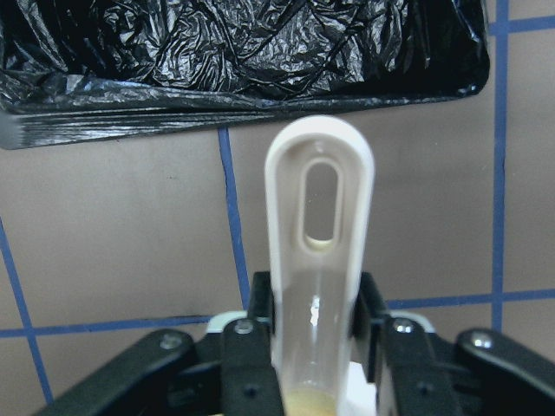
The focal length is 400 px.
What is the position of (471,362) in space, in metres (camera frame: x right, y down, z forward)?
(0.048, 0.039, 0.100)

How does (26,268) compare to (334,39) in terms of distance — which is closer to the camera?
(334,39)

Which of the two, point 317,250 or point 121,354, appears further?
point 317,250

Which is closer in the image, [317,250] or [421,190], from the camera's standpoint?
[317,250]

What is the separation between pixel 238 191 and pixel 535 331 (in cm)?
31.8

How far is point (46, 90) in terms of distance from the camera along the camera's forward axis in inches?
13.81

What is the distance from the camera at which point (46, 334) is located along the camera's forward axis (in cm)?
43.0

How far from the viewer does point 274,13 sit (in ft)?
1.10

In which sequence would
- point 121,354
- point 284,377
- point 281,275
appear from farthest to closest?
1. point 284,377
2. point 281,275
3. point 121,354

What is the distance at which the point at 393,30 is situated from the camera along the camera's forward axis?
33.1 cm

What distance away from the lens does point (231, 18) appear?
337 millimetres

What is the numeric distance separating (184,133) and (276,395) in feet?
1.06

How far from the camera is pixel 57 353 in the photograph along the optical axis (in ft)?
1.42

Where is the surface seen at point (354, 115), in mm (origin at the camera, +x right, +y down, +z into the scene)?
(65, -81, 357)

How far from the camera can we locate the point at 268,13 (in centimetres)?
33.5

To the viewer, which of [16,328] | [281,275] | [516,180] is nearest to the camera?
[281,275]

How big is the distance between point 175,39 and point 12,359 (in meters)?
0.39

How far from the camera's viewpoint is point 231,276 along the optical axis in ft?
1.29

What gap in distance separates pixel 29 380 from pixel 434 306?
44.5 centimetres

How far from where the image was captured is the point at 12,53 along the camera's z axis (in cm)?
34.4

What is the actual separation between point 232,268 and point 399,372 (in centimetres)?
31.3

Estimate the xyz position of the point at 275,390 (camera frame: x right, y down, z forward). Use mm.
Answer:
(-1, 38, 82)

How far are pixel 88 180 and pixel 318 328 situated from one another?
1.042 feet
